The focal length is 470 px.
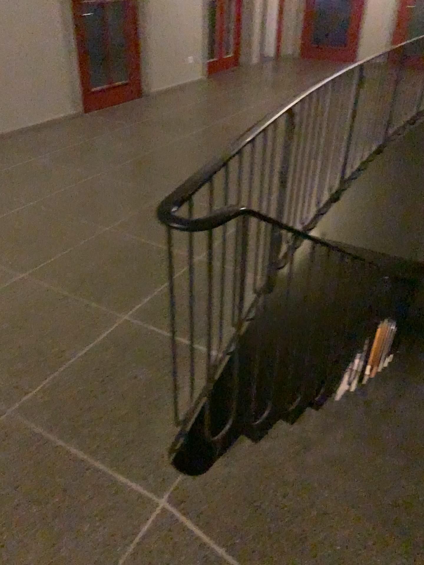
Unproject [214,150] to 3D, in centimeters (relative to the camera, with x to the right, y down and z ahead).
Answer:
(3, -117, 436)

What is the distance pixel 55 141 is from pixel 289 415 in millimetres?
3660

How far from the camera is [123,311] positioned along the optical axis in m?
2.27

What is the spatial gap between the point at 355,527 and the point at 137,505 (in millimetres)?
658

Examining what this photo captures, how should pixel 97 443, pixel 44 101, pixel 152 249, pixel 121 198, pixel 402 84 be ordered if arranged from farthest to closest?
pixel 44 101
pixel 402 84
pixel 121 198
pixel 152 249
pixel 97 443

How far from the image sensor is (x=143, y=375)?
192 centimetres

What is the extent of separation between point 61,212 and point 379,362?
7.89 ft

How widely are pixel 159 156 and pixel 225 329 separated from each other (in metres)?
2.43

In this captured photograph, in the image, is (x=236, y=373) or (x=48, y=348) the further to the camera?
(x=48, y=348)

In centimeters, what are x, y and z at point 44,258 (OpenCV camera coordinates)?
(-95, -10, 267)

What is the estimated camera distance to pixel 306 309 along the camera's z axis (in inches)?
70.3

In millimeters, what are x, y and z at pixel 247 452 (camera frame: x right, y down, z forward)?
(125, 607, 1618)

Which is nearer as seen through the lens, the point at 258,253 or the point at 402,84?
the point at 258,253

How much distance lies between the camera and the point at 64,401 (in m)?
1.78

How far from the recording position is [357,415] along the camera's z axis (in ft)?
7.90

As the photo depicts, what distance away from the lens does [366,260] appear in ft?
7.60

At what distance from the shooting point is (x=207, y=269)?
2.18 metres

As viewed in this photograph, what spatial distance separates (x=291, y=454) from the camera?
64.7 inches

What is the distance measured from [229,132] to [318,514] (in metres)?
4.05

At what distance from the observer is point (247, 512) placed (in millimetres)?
1419

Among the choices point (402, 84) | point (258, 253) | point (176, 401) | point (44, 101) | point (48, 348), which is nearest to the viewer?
point (176, 401)

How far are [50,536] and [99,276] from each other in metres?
1.40

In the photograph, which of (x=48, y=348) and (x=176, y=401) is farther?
(x=48, y=348)
